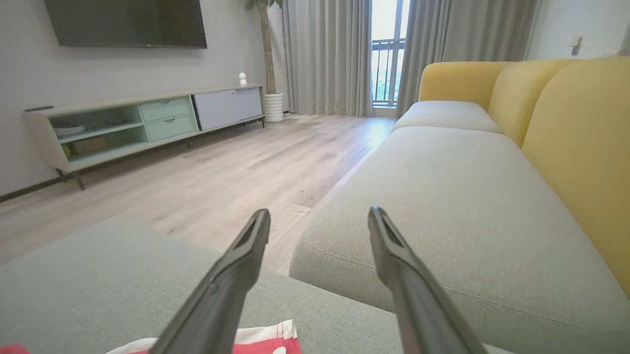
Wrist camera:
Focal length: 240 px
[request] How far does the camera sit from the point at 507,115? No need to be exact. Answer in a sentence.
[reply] The point at 507,115 sits about 1.3 metres away.
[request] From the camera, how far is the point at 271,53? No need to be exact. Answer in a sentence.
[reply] That's 3.1 metres.
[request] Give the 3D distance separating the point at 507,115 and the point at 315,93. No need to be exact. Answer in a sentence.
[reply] The distance is about 2.7 metres.
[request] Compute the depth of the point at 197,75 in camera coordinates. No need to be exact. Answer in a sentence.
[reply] I'd say 2.4 metres.
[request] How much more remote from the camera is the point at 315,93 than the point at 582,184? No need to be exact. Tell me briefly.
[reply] Roughly 3.0 metres.
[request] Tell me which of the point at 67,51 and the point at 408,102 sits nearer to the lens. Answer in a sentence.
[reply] The closer one is the point at 67,51.
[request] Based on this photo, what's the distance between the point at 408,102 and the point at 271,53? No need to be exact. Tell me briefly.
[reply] 1.9 metres
